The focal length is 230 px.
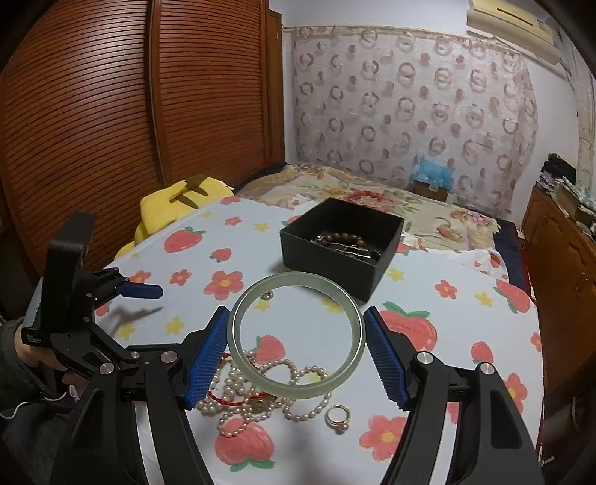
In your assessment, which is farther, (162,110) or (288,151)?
(288,151)

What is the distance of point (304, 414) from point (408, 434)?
15.4 centimetres

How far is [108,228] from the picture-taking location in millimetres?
699

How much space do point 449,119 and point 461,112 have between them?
14.3cm

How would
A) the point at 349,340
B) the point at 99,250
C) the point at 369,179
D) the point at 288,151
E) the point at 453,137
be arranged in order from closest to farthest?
1. the point at 349,340
2. the point at 99,250
3. the point at 453,137
4. the point at 369,179
5. the point at 288,151

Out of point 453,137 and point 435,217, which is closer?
point 435,217

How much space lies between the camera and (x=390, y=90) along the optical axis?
1557mm

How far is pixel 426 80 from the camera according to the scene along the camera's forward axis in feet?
4.390

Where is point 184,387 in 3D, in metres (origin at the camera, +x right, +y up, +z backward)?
(-0.038, -0.047, -0.058)

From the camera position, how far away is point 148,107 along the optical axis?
0.684 m

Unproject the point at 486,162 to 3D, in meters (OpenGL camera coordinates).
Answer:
(1.568, 0.684, -1.361)

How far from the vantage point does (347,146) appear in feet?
6.693

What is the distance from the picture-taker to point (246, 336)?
22.7 cm

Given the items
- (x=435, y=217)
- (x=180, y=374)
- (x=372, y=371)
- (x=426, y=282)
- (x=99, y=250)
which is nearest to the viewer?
(x=180, y=374)

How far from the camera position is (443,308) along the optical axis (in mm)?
240

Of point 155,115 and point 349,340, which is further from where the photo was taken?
point 155,115

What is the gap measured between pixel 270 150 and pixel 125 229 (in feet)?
3.257

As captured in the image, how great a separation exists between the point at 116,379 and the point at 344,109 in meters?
2.266

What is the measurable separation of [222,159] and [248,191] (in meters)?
0.226

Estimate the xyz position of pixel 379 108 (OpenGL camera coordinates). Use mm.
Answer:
(712, 1178, -1691)

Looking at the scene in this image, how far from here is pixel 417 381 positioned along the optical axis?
61 mm

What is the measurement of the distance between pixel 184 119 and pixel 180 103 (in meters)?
0.078

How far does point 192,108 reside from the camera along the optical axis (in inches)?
32.90
